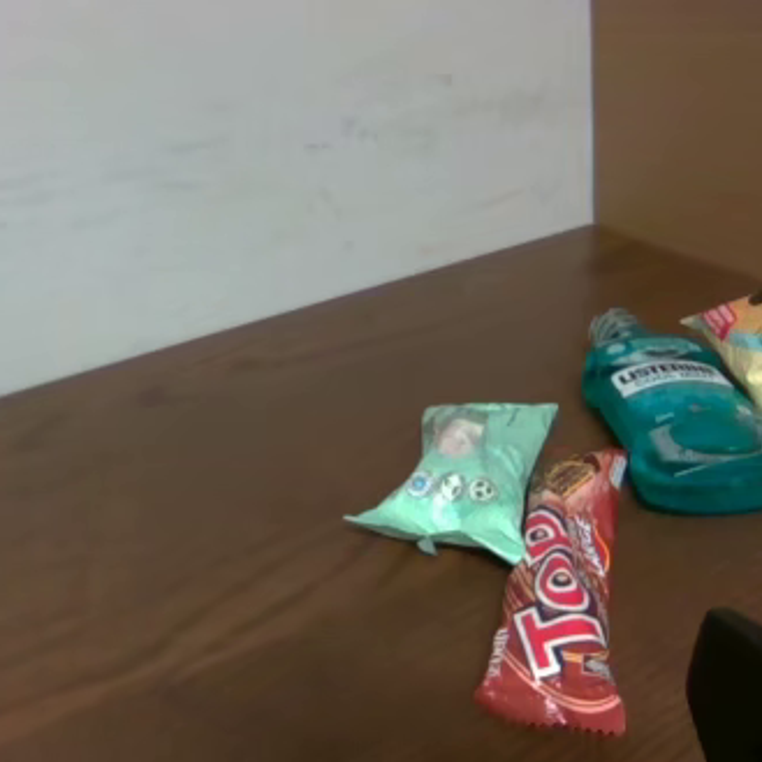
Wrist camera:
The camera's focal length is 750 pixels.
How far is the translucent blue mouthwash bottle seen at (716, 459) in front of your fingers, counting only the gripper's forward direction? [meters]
0.232 meters
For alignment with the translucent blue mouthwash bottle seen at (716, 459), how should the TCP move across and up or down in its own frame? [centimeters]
right: 19.0 centimeters, then down: 9.0 centimeters
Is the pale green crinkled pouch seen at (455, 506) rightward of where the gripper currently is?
yes
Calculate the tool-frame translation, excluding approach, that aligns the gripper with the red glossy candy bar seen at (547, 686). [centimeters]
right: 9.1 centimeters, then down: 13.2 centimeters
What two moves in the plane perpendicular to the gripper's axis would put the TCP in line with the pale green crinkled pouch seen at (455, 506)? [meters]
right: 0.072 meters, then down: 0.113 meters
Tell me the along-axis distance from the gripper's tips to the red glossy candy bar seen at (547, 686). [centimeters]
13.6 centimeters
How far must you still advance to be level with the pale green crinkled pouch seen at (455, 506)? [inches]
9.0 inches
